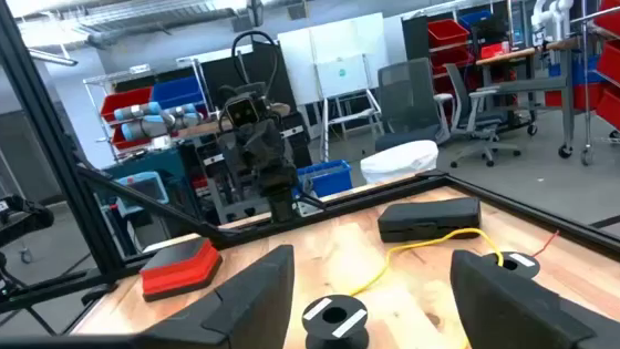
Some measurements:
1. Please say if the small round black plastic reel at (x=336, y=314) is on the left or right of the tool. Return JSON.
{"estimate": "left"}
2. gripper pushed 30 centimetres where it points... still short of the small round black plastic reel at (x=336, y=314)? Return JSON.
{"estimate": false}
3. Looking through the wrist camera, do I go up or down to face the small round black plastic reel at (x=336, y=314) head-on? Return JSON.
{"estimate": "down"}
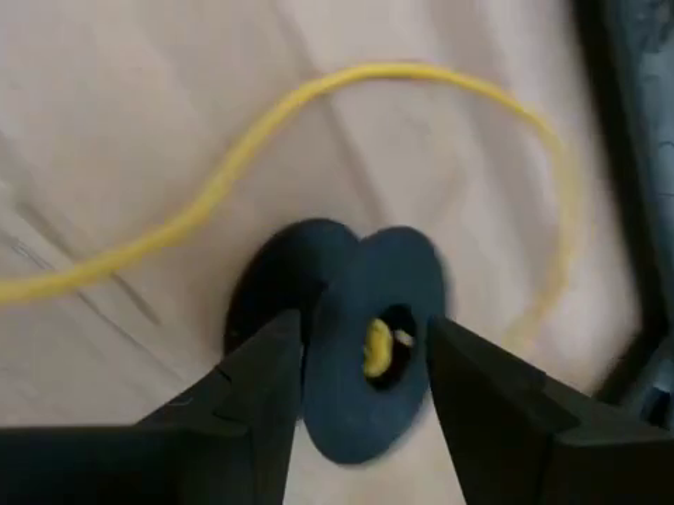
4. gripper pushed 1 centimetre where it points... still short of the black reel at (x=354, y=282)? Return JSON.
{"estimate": true}
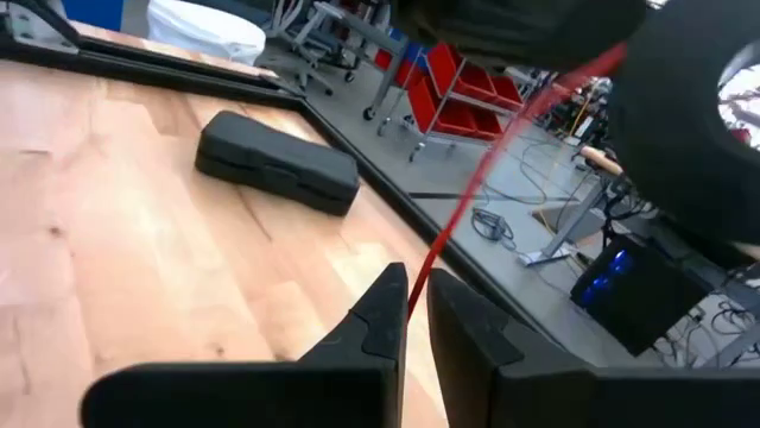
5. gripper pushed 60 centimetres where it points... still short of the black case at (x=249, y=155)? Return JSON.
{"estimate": false}
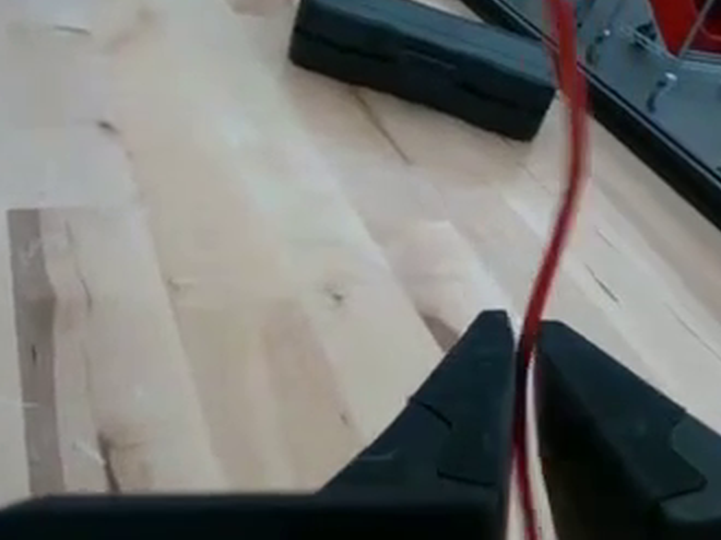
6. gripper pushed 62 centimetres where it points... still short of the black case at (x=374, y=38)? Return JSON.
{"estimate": false}
